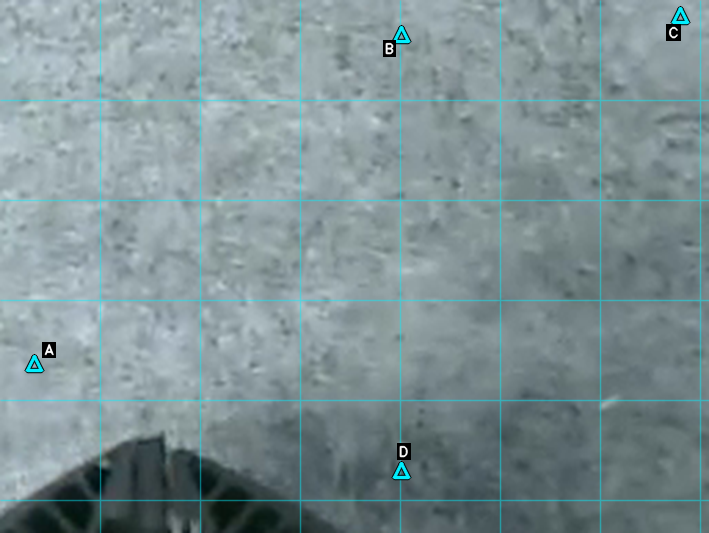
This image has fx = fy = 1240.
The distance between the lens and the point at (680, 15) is 20.6cm.
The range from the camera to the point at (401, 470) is 17.2cm.
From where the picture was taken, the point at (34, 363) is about 17.6cm away.
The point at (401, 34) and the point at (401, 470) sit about 7.2cm from each other.
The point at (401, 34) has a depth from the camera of 20.2cm.
